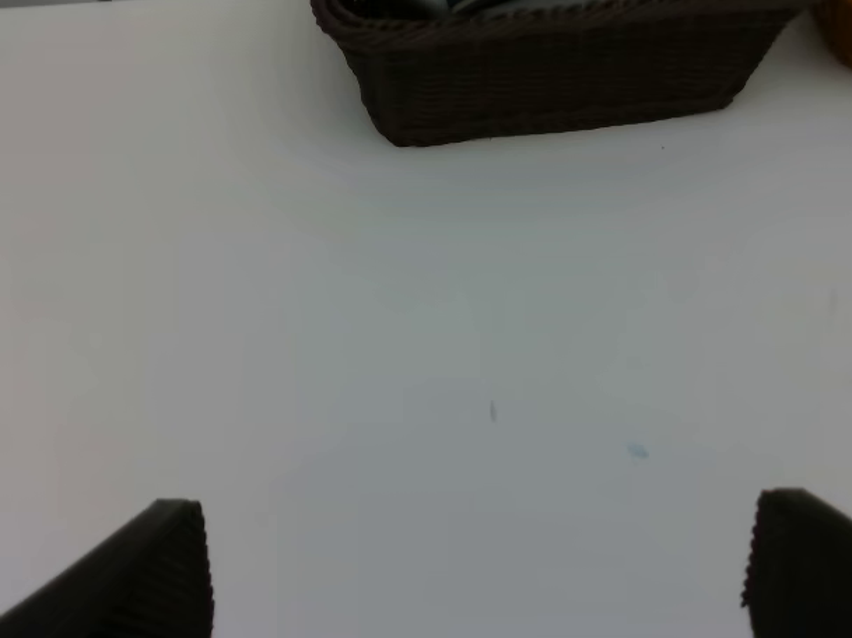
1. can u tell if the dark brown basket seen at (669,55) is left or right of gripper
Hmm, right.
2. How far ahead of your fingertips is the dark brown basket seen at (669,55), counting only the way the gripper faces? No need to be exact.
Approx. 0.42m.
